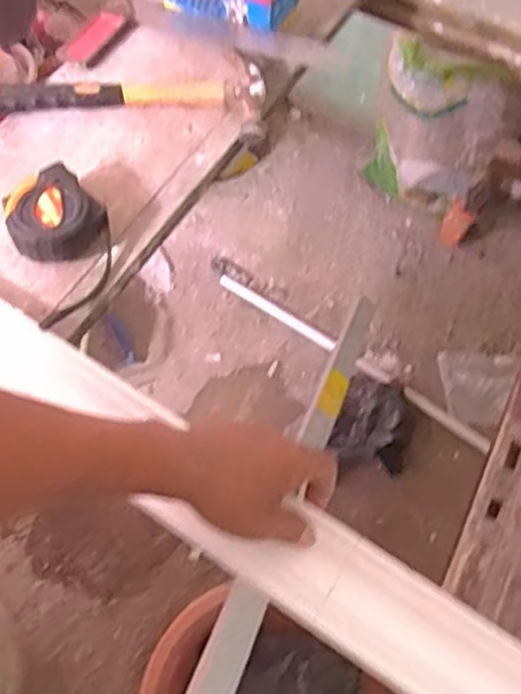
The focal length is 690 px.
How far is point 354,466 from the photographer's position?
1.360 metres

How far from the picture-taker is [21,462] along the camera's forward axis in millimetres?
364

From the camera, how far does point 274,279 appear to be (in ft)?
5.110

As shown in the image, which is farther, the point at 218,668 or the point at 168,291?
the point at 168,291

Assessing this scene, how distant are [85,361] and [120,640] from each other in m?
0.827

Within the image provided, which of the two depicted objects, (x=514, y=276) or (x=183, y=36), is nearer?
(x=183, y=36)

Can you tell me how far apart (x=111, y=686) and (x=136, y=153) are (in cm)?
93.1

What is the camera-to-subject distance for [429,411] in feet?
4.662

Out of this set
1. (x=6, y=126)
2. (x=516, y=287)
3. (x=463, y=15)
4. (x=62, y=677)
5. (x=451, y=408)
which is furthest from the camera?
(x=516, y=287)

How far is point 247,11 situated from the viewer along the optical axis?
70.8cm

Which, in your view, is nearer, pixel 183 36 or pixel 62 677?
pixel 183 36

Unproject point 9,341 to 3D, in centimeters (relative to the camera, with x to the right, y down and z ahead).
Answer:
(-20.9, -0.5, 57.6)

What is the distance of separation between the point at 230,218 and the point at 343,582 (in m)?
1.214

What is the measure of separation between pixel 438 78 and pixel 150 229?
102.3 cm

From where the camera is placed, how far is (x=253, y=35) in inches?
28.36

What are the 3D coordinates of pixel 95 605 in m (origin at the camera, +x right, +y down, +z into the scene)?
(-0.290, 0.453, 1.244)

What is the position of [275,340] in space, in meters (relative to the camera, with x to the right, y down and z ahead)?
(0.033, -0.015, 1.485)

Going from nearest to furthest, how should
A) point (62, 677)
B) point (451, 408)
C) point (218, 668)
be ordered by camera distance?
point (218, 668), point (62, 677), point (451, 408)

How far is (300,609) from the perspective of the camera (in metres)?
0.509

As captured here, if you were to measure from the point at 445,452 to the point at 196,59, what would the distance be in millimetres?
966

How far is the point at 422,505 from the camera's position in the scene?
1.381 meters

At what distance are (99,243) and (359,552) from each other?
13.58 inches

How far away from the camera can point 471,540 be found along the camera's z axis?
639mm
